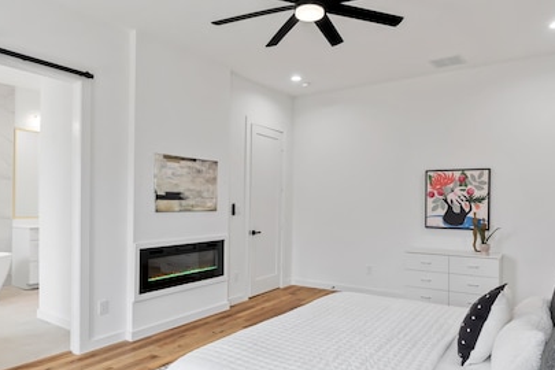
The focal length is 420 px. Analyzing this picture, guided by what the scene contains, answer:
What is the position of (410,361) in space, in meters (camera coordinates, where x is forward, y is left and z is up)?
(1.84, -0.60, -0.80)

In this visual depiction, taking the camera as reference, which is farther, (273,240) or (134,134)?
(273,240)

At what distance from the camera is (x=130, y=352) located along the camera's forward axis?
3448mm

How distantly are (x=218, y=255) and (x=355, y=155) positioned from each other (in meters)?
2.34

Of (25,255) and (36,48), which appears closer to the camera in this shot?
(36,48)

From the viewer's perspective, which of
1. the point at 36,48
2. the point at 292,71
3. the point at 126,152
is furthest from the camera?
the point at 292,71

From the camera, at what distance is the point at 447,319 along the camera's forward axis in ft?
8.21

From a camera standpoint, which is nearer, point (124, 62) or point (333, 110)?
point (124, 62)

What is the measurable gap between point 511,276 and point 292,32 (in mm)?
3525

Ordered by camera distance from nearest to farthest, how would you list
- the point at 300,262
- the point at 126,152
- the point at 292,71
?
1. the point at 126,152
2. the point at 292,71
3. the point at 300,262

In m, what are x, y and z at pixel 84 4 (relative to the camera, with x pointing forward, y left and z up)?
(3.39, 1.54, 1.43)

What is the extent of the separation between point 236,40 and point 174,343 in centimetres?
289

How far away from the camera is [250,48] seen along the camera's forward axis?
429cm

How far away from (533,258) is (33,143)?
6682 millimetres

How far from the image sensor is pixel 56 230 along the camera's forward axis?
4.20 metres

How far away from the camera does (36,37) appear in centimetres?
323

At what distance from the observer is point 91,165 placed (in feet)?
11.7

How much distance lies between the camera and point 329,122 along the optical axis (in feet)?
19.5

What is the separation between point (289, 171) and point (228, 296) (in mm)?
2134

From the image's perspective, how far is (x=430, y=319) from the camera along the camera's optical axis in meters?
2.50

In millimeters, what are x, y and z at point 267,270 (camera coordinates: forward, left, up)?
(5741, 133, -1201)

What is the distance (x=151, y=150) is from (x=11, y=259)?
10.4 ft

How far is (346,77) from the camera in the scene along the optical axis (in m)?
5.27
